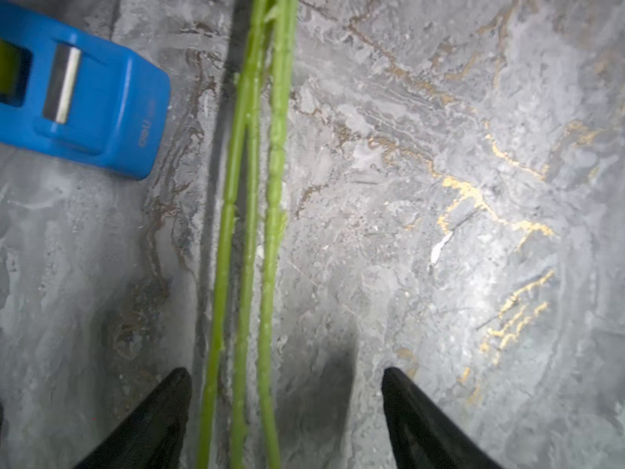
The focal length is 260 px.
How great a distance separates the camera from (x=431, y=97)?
0.109 metres

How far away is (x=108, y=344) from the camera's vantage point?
0.430 ft

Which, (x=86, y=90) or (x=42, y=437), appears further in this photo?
(x=42, y=437)

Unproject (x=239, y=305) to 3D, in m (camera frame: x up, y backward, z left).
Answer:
(-0.031, -0.123, 0.035)

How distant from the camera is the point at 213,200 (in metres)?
0.119

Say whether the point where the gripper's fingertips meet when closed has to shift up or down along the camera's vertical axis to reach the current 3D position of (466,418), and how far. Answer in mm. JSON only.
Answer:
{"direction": "down", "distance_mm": 27}

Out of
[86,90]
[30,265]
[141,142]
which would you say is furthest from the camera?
[30,265]

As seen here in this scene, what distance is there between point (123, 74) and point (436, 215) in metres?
0.135

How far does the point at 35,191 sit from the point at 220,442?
0.155 m

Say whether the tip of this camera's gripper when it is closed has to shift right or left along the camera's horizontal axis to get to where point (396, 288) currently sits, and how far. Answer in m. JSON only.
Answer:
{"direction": "right", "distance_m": 0.044}

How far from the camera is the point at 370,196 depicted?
0.115m

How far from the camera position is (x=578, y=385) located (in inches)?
4.61

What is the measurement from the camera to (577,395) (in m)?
0.117

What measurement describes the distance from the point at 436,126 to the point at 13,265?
223 millimetres

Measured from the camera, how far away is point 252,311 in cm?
12.3

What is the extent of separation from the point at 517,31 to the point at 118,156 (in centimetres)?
16.4

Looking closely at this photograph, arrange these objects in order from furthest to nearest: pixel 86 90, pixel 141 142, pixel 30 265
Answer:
pixel 30 265
pixel 141 142
pixel 86 90

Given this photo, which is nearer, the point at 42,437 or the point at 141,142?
the point at 141,142

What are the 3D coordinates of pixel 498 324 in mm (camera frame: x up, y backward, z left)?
(-34, -117, -76)

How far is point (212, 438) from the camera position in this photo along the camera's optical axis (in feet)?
0.433

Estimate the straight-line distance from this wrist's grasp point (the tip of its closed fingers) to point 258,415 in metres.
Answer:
0.051

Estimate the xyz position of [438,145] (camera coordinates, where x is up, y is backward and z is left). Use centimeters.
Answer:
(3.4, -11.1, -5.1)

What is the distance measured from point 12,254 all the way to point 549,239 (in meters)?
0.258

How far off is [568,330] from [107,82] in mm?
200

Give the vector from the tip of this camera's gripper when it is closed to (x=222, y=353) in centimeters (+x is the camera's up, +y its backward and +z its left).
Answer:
(-0.8, -2.9, 3.5)

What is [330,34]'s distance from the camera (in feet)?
0.357
